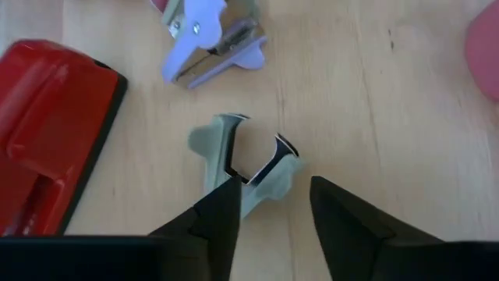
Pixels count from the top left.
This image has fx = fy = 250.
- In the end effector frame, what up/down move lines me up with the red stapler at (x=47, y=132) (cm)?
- Estimate: 1.9 cm up.
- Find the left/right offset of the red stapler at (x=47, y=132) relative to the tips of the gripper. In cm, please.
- About 10.9 cm left, I think.
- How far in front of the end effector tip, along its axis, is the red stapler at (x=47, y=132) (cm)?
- 1.8 cm forward.
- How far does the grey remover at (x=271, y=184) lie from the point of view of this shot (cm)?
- 12.1 cm.
